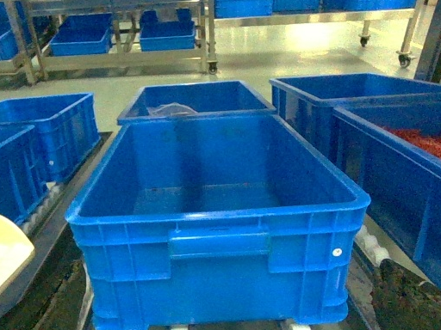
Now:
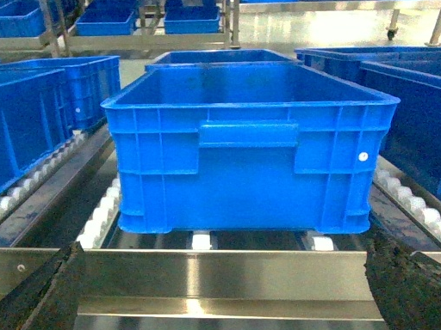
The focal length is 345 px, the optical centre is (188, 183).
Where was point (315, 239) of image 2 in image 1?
[294, 328]
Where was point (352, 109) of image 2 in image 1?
[323, 213]
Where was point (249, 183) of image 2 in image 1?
[224, 283]
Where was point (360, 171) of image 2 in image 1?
[335, 266]
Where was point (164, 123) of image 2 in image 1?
[132, 235]
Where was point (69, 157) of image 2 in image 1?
[43, 220]
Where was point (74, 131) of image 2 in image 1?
[48, 184]
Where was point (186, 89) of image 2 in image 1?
[161, 142]
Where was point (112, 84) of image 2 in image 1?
[87, 124]
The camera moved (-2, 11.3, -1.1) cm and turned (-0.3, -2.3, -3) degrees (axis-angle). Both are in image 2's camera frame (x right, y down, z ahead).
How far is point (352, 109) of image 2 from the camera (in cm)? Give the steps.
Match in image 1: (323, 213)
Lens distortion: small
Without the rotation = (323, 213) rotated by (0.3, 2.3, 3) degrees = (337, 219)
Disparity in y = 219 - 109 = 110 px
Pixels from centre = 219 - 183 = 36 px
Depth = (focal length * move down - pixels from centre * move ahead) / disparity = (345 * 11.3 - 36 * (-1.1)) / 110 = (3898.5 - (-39.6)) / 110 = 3938.1 / 110 = 35.8 cm
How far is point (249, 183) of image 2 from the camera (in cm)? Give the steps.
Match in image 1: (224, 283)
Lens distortion: small
Without the rotation = (224, 283) rotated by (0.3, 2.3, 3) degrees = (233, 284)
Disparity in y = 284 - 183 = 101 px
Pixels from centre = 284 - 183 = 101 px
Depth = (focal length * move down - pixels from centre * move ahead) / disparity = (345 * 11.3 - 101 * (-1.1)) / 101 = (3898.5 - (-111.1)) / 101 = 4009.6 / 101 = 39.7 cm
